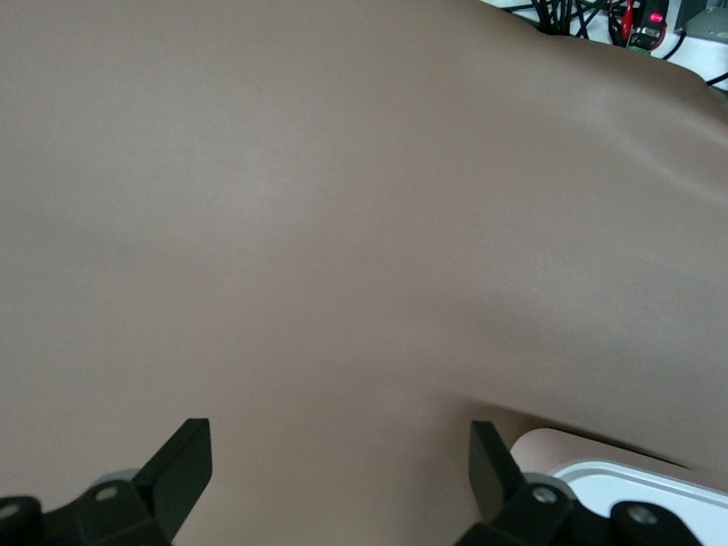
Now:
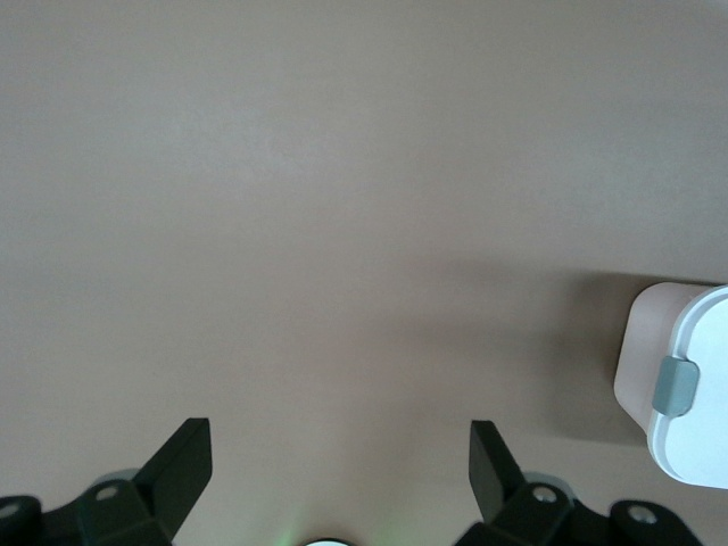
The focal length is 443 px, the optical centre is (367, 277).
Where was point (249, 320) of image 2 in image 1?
[96, 383]
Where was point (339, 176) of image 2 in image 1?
[222, 248]
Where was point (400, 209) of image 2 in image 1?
[282, 296]
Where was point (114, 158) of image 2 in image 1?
out of view
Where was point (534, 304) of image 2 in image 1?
[410, 424]
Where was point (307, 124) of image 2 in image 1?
[199, 187]
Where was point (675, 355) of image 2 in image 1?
hidden
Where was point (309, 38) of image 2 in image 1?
[218, 100]
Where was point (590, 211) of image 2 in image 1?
[484, 336]
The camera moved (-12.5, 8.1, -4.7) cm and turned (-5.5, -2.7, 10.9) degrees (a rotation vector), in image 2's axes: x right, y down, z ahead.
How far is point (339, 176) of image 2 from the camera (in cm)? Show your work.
In image 1: (222, 248)
Lens distortion: small
Corrected for the turn = (222, 248) rotated by (5.5, 2.7, -10.9) degrees = (237, 232)
Parallax in x = 237 − 339 = -102 px
Pixels from centre = 237 − 367 = -130 px
Depth = (focal length × move right − pixels from centre × move ahead) ÷ parallax = (443 × (-12.5) − (-130) × (-4.7)) ÷ (-102) = (-5537.5 − 611) ÷ (-102) = -6148.5 ÷ (-102) = 60.3 cm
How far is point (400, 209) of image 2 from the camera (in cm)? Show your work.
In image 1: (282, 296)
Lens distortion: small
Corrected for the turn = (282, 296) rotated by (5.5, 2.7, -10.9) degrees = (304, 267)
Parallax in x = 304 − 400 = -96 px
Pixels from centre = 304 − 367 = -63 px
Depth = (focal length × move right − pixels from centre × move ahead) ÷ parallax = (443 × (-12.5) − (-63) × (-4.7)) ÷ (-96) = (-5537.5 − 296.1) ÷ (-96) = -5833.6 ÷ (-96) = 60.8 cm
